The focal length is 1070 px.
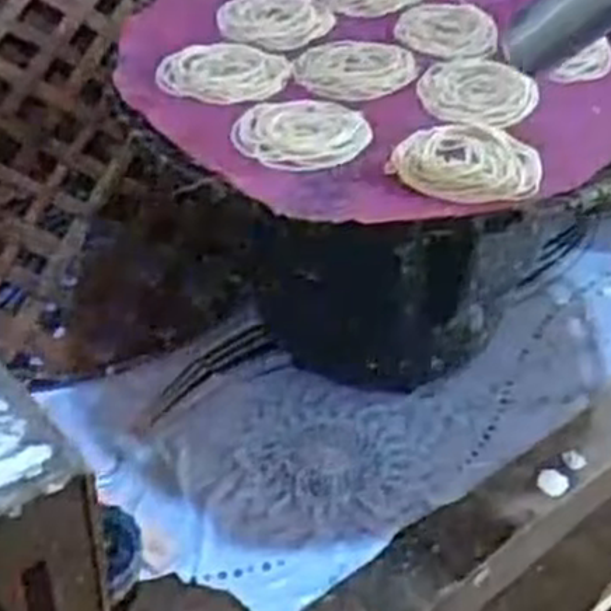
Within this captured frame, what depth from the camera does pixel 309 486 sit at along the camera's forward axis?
69.6cm

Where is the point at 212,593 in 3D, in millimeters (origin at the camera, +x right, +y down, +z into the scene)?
(-53, 165, 639)

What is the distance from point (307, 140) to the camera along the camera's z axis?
0.617m

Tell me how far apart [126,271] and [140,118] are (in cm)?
18.6

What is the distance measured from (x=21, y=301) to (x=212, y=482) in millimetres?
195

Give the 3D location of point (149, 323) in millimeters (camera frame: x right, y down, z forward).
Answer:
(-113, 12, 791)

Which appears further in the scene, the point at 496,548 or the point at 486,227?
the point at 496,548

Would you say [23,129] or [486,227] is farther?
[23,129]

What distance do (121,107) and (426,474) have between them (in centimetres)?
30.4

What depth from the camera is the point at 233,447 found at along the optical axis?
725 millimetres

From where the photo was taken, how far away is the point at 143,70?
0.678m

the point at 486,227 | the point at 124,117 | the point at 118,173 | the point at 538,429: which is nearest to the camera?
the point at 486,227

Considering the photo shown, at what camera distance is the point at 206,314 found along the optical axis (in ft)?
2.624

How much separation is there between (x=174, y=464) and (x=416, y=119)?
0.273 meters

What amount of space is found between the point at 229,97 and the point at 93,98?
19.9 cm

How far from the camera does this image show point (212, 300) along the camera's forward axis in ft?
2.636

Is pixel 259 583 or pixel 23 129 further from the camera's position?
pixel 23 129

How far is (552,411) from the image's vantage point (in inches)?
29.55

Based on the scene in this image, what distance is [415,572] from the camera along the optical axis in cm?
64.7

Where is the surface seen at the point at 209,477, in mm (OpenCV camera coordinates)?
(-61, 109, 706)

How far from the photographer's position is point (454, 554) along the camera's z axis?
659mm

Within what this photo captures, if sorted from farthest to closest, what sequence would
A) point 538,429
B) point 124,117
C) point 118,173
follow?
point 118,173
point 538,429
point 124,117

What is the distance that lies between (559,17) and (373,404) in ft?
1.137
